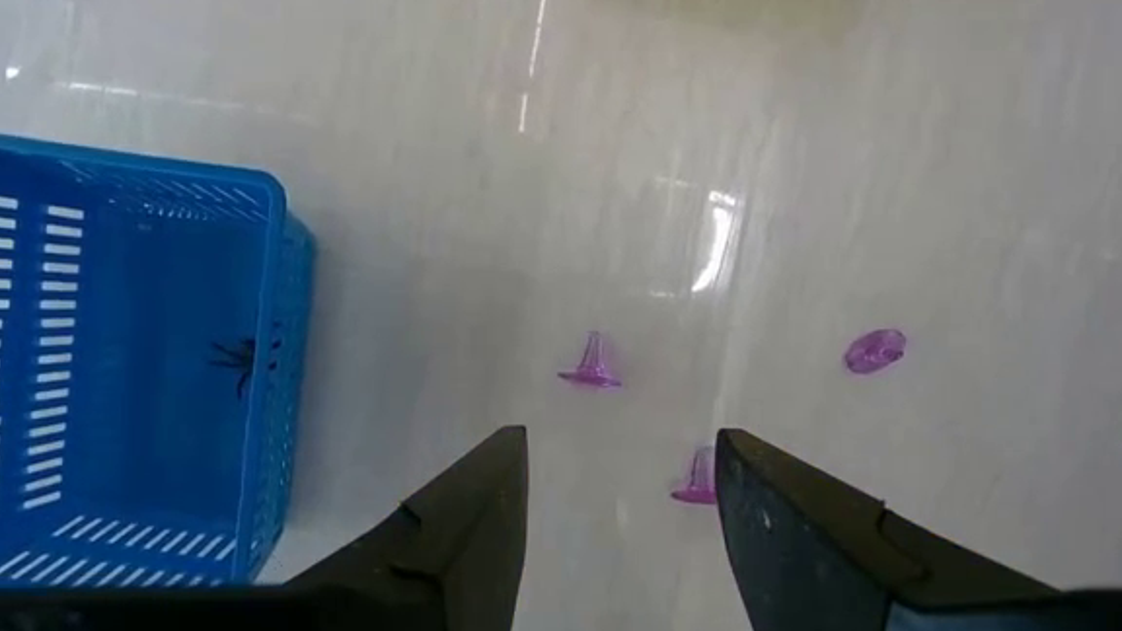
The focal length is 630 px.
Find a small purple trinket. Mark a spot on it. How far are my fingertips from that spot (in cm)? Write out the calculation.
Where the fingertips would meet: at (625, 455), depth ≈ 11.0 cm
Small purple trinket: at (875, 351), depth ≈ 24.9 cm
Forward = object depth − fingertip depth = 24.9 − 11.0 = 13.9 cm
Right of the fingertips ≈ 11.2 cm
Down from the fingertips ≈ -1.7 cm
Distance = √(forward² + right² + down²) = √(13.9² + 11.2² + (-1.7)²) = 17.9 cm
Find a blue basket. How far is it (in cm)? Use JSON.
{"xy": [125, 259], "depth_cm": 24.8}
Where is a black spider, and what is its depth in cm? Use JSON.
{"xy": [234, 357], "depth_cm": 25.1}
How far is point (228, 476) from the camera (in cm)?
25.5
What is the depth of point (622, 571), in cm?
25.9
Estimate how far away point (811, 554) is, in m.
0.072
